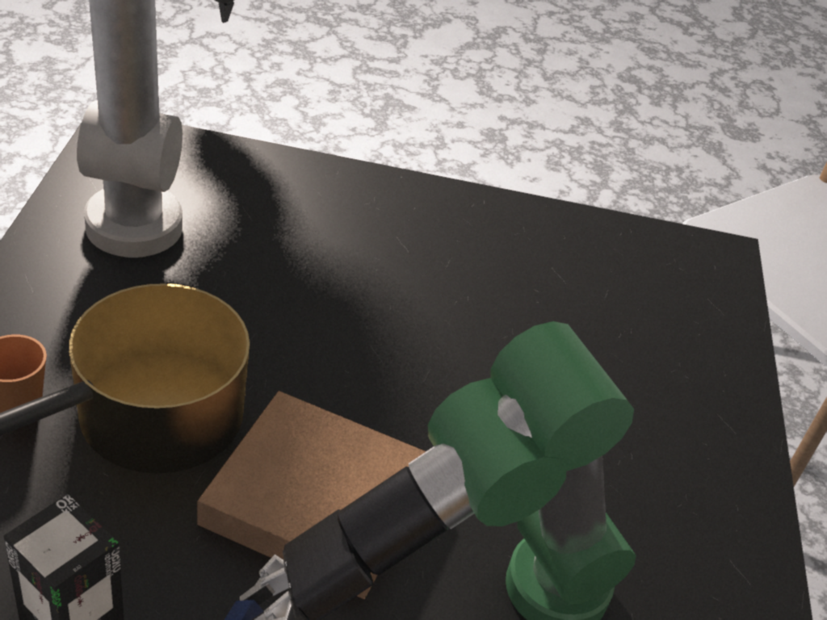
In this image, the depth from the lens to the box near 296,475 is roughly 1.24 m.
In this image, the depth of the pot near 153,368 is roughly 1.38 m.
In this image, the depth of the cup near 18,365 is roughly 1.32 m.
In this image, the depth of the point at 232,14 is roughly 3.27 m.
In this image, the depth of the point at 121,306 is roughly 1.33 m.
